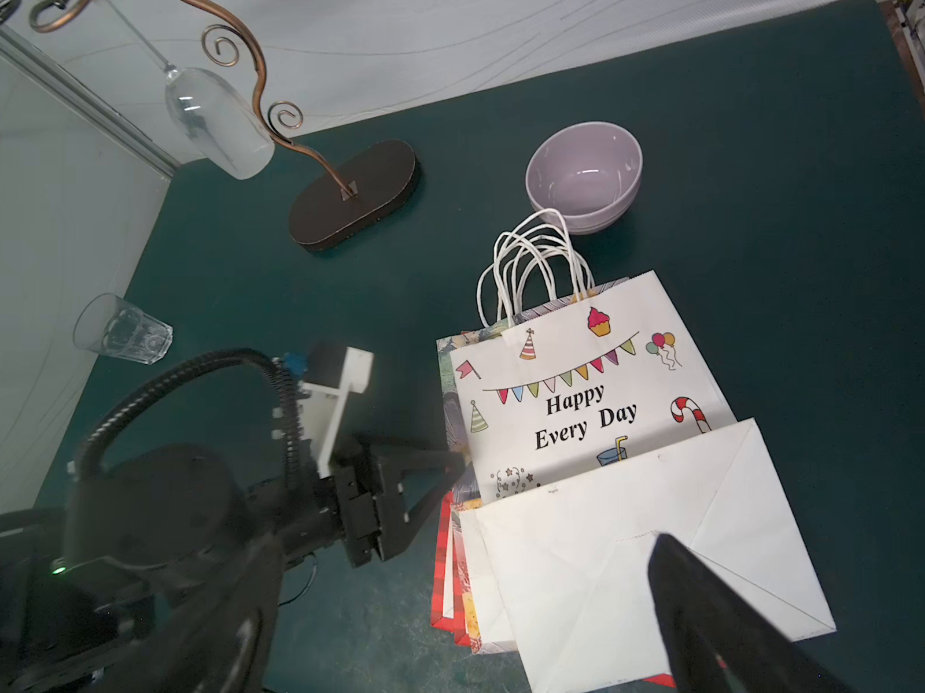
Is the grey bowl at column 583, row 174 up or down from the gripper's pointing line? up
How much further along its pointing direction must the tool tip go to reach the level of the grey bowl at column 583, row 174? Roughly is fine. about 16 inches
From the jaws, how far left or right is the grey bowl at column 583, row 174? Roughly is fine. right by 5 inches
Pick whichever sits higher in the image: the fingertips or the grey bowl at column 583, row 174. the grey bowl at column 583, row 174
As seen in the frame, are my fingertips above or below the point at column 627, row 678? above
